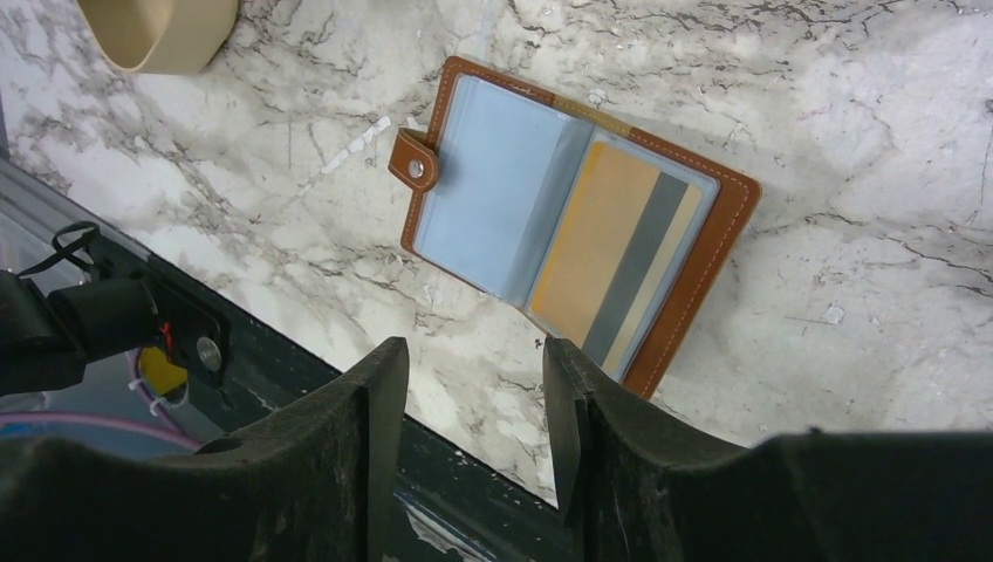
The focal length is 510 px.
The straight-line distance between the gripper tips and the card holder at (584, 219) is 9.3cm.
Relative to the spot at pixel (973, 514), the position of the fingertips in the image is higher.
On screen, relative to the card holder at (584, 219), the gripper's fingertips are lower.
